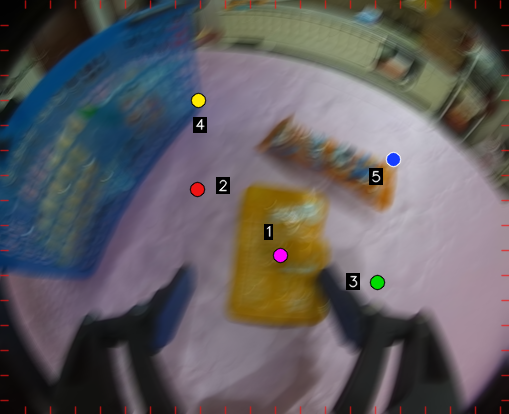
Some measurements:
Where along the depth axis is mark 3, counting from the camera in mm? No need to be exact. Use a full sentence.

The estimated depth of mark 3 from the camera is 121 millimeters.

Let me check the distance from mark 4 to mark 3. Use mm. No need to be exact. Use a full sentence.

A straight line from mark 4 to mark 3 would be 239 millimeters long.

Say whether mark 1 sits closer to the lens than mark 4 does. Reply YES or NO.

YES

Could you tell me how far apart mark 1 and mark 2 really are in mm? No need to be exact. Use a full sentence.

The distance of mark 1 from mark 2 is about 82 millimeters.

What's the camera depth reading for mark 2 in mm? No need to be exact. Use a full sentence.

The estimated depth of mark 2 from the camera is 152 millimeters.

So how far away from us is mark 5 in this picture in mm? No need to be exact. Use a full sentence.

The estimated depth of mark 5 from the camera is 159 millimeters.

